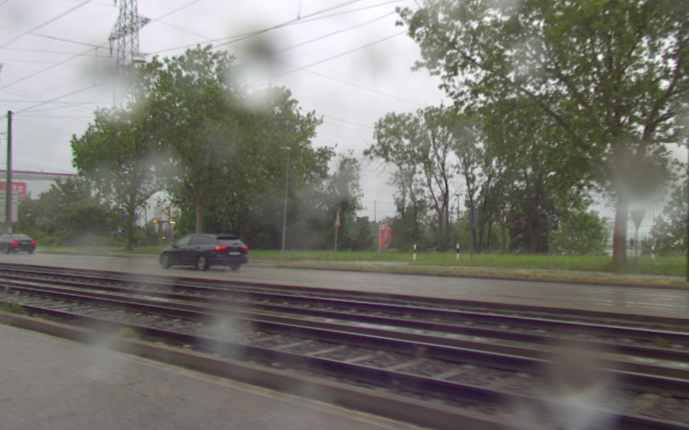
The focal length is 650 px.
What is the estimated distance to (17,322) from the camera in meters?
10.2

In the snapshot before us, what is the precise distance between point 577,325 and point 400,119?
2135 inches

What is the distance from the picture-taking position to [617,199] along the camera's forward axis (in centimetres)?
2878

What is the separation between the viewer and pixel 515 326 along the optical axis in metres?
10.3

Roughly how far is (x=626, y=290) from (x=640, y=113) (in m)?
6.50

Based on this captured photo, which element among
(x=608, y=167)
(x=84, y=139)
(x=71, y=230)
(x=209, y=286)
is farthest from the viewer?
(x=71, y=230)

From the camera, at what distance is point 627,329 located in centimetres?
980

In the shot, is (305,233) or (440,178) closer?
(440,178)

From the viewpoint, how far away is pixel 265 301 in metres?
14.7

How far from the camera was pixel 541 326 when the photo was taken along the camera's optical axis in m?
10.00

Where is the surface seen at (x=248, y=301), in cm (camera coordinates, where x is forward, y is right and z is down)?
(1503, -220, 195)

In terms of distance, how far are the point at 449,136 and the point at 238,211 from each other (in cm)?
2095

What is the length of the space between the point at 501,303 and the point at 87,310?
28.7 ft

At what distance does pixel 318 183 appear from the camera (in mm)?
66171

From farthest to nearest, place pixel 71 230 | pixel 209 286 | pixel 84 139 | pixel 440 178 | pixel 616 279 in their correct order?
pixel 71 230
pixel 440 178
pixel 84 139
pixel 616 279
pixel 209 286

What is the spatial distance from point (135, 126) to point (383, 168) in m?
23.1

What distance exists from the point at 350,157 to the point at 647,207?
38471mm

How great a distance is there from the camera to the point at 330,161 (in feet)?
224

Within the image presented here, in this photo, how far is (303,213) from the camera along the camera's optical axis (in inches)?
2566

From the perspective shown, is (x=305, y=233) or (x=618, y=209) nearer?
(x=618, y=209)

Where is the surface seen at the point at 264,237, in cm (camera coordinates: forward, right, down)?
(6983, -853, 232)

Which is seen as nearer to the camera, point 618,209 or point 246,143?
point 618,209

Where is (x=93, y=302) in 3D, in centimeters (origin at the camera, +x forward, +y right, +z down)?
(1506, -572, 195)
